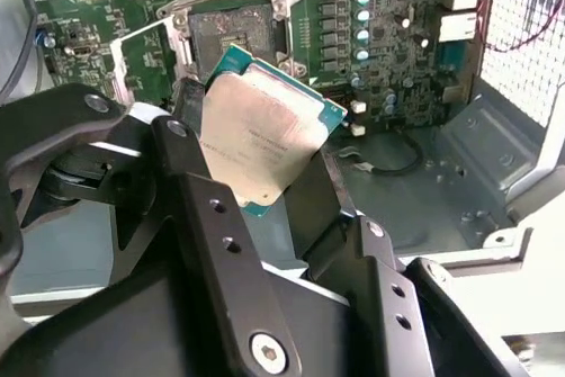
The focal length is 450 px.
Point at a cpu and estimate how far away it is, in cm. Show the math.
Position in the image: (263, 131)
Endpoints: (203, 102), (306, 165)
Apparent size = sqrt((306 - 203)**2 + (165 - 102)**2) = 121 px
Actual size ~ 3.9 cm
Distance from the camera = focal length * actual size / apparent size = 450 * 3.9 / 121 = 14.5 cm
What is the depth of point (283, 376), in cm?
6.0
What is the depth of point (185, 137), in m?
0.109
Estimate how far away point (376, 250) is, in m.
0.110
